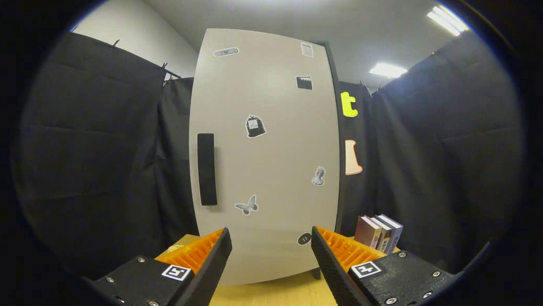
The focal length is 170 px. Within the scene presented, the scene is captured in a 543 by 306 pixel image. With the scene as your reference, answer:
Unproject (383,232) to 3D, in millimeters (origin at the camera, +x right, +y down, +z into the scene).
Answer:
(398, 321, 434)

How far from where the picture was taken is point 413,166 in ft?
2.318

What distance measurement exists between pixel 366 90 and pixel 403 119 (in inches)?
18.57

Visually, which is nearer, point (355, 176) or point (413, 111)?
point (413, 111)

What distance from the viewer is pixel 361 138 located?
108.6cm

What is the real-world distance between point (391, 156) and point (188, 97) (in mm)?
1297

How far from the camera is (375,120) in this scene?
1059mm

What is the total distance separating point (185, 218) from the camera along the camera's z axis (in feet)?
2.529

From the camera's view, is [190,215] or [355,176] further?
[355,176]

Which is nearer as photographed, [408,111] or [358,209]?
[408,111]

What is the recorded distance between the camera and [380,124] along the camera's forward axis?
1.009 metres

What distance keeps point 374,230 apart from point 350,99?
1.058 m

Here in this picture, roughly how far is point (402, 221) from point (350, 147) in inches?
27.49

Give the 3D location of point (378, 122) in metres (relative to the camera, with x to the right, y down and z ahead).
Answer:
(0.770, -0.248, 1.024)

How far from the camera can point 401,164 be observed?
31.72 inches

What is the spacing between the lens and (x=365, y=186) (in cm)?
103.2

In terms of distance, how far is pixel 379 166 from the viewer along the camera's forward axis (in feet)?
3.276
